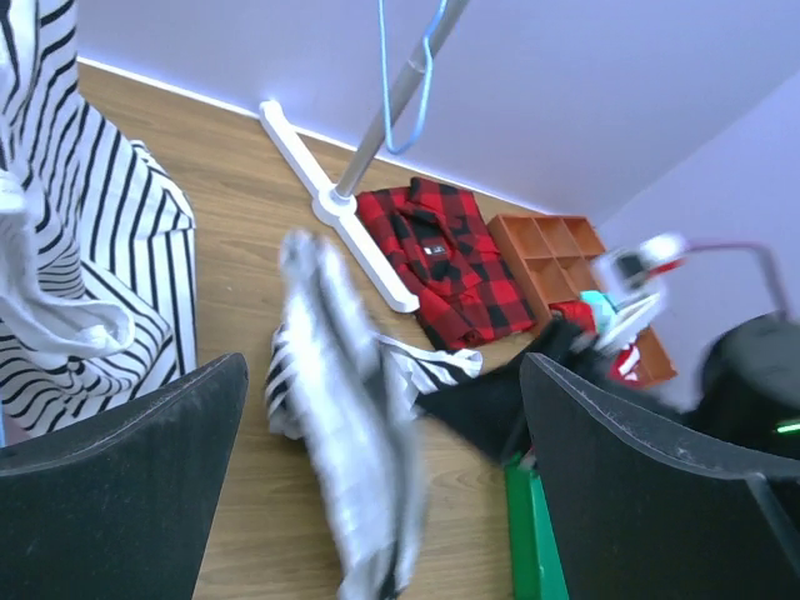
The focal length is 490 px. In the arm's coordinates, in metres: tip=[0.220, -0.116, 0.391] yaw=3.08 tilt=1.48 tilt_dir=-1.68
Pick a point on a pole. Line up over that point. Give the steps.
Pole: at (409, 78)
Spot straight below the gripper: (180, 540)
Offset right in the picture ≈ 0.086 m
Offset up in the picture ≈ 0.416 m
Picture right, in the arm's axes = (cos(yaw), sin(yaw)) = (cos(3.08), sin(3.08)) = (-0.998, 0.062)
Picture up, in the arm's axes = (-sin(yaw), cos(yaw)) = (-0.062, -0.998)
Move = offset right · picture right + offset up · picture up = 0.086 · (-0.998, 0.062) + 0.416 · (-0.062, -0.998) = (-0.112, -0.410) m
Target = tip + move = (0.220, -0.116) + (-0.112, -0.410) = (0.108, -0.526) m
Length of the move = √((-0.112)² + (-0.410)²) = 0.425 m
Lined up before the move (within 0.02 m)? 0.425 ≥ 0.02, so no
